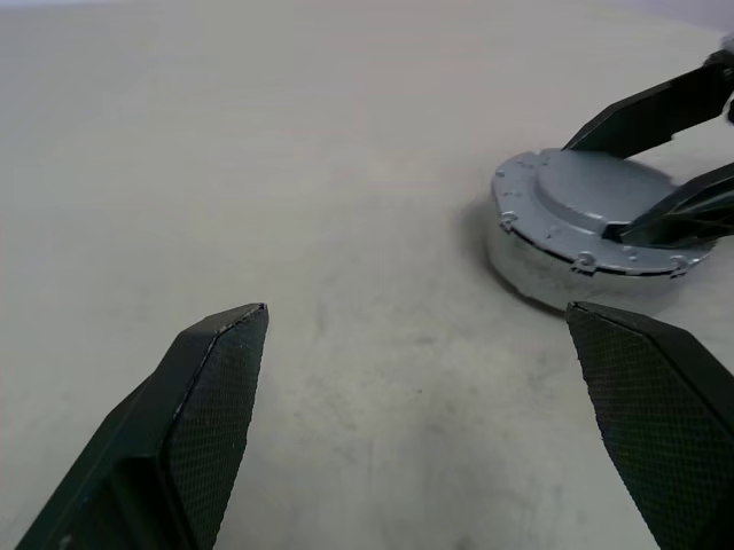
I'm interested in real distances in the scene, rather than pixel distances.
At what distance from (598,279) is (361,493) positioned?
110 mm

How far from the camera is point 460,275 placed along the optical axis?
20.7 centimetres

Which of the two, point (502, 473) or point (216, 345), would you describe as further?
point (502, 473)

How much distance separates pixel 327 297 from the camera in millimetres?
193

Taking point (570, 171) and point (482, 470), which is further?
point (570, 171)

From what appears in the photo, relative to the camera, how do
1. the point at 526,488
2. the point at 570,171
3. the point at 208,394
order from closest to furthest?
1. the point at 208,394
2. the point at 526,488
3. the point at 570,171

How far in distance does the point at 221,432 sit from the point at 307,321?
0.111 m

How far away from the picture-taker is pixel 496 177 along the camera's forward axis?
0.662 feet

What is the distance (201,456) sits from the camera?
0.065 m

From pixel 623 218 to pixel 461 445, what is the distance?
0.103 meters

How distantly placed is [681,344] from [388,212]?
0.178 meters

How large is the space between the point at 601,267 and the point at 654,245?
0.96 inches

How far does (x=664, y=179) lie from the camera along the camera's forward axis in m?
0.191

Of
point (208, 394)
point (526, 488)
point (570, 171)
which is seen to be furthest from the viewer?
point (570, 171)

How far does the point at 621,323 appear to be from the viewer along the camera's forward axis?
82 millimetres

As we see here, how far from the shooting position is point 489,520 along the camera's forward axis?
13.1 cm

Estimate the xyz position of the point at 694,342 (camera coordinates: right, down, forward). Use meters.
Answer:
(0.053, 0.011, 0.073)

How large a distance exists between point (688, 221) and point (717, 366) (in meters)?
0.112

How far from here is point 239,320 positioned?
0.085m

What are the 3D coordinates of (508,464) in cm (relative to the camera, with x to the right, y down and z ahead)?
(4.5, 6.0, 14.3)

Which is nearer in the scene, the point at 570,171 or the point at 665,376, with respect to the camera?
the point at 665,376

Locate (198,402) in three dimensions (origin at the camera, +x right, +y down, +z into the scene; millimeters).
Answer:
(-24, 18, 65)

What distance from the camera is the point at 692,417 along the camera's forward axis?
6.3 cm
